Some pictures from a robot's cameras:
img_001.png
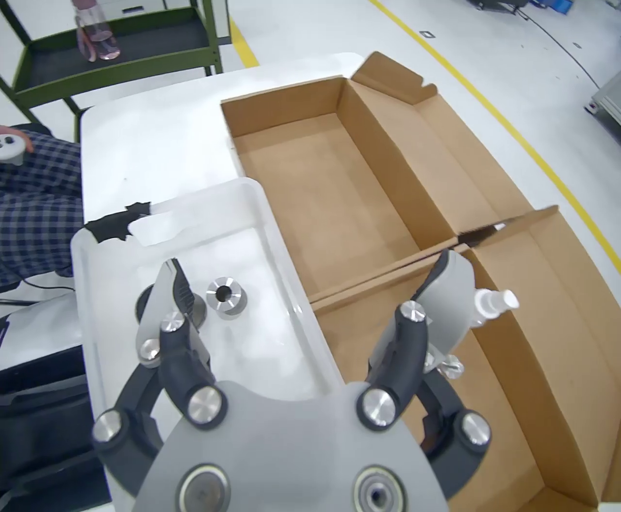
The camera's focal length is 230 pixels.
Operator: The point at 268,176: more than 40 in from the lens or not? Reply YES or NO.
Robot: NO
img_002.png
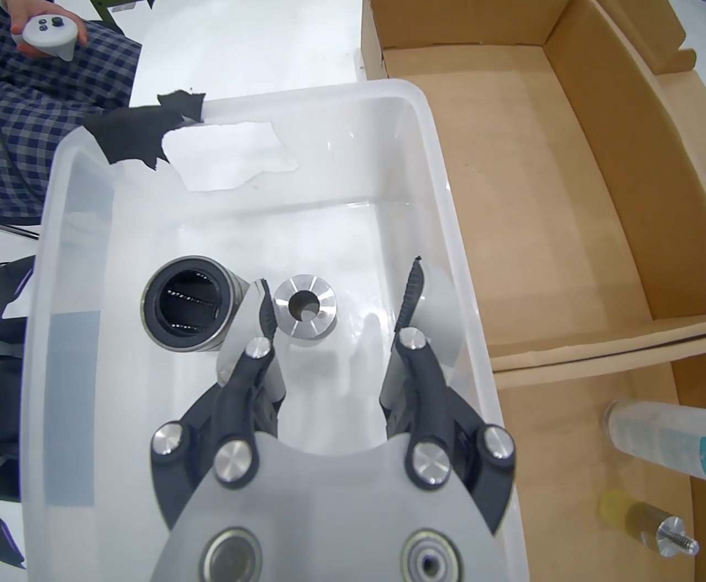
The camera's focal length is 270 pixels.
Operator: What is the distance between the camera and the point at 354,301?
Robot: roughly 8.2 in
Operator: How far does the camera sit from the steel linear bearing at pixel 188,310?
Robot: roughly 6.5 in
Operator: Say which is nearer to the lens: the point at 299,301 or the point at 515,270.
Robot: the point at 299,301
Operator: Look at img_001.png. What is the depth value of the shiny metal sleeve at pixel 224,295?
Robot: roughly 10.4 in
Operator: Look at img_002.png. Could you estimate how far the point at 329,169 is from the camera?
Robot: roughly 7.4 in
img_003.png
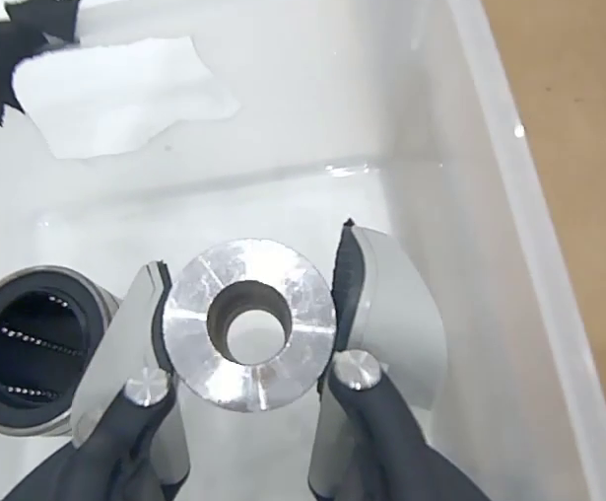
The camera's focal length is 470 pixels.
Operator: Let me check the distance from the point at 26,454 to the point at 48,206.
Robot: roughly 4.6 in
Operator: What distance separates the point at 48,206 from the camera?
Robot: roughly 8.9 in
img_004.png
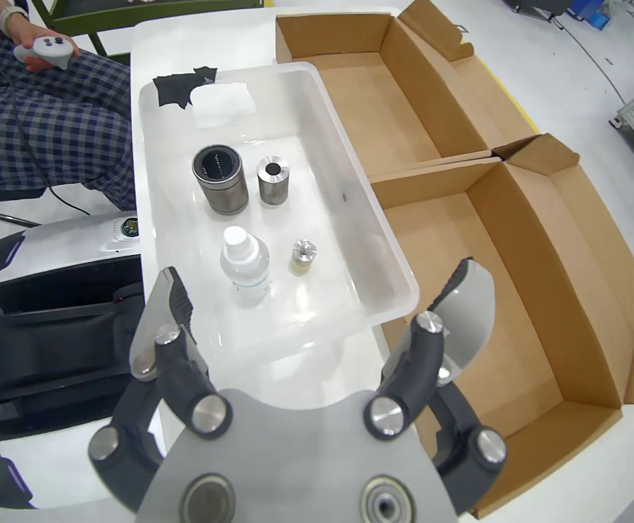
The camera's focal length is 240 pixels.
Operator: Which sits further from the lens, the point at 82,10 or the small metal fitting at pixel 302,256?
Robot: the point at 82,10
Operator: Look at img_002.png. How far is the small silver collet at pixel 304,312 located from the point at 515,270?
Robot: roughly 6.7 in
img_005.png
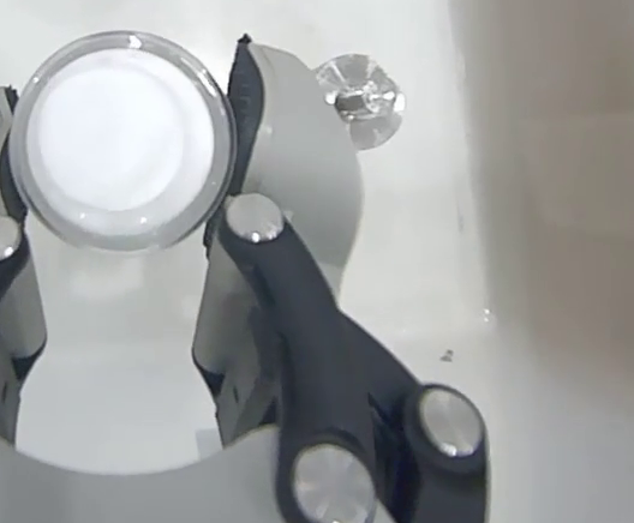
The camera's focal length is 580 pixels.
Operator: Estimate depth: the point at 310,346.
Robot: roughly 3.1 in
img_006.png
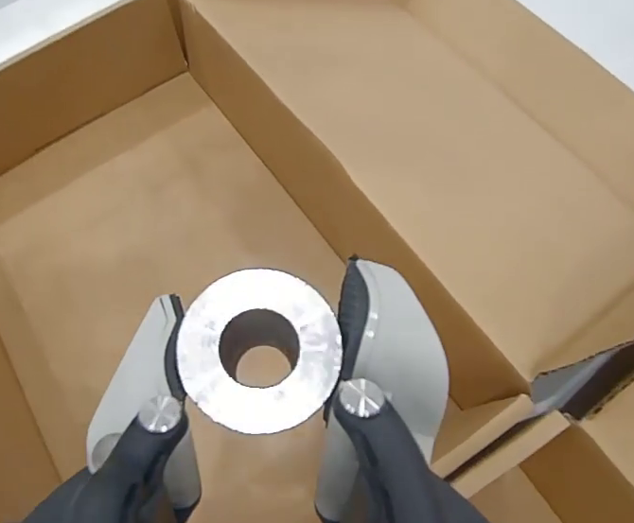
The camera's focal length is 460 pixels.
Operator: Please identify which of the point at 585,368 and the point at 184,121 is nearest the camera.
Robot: the point at 585,368
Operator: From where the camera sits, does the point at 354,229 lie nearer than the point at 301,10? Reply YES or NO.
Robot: YES
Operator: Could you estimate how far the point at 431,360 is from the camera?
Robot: roughly 3.9 in
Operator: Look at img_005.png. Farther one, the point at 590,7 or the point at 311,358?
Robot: the point at 590,7
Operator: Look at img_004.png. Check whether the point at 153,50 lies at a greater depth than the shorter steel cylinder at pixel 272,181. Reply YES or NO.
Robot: YES
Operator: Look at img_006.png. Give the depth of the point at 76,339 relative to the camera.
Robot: roughly 10.1 in
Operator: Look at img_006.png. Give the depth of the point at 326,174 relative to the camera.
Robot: roughly 9.6 in
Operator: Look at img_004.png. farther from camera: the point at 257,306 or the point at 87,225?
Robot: the point at 87,225
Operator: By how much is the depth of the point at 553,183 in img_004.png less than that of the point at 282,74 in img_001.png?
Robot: 3.8 in
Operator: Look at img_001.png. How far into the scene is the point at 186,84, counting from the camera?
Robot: roughly 17.7 in
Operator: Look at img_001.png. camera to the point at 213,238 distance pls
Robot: roughly 13.0 in
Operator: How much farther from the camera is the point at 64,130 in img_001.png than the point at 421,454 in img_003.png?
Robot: 40.8 in
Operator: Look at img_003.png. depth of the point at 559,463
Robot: roughly 3.9 in
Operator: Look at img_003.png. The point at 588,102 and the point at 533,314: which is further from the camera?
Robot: the point at 588,102
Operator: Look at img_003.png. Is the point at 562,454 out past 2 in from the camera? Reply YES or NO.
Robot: YES
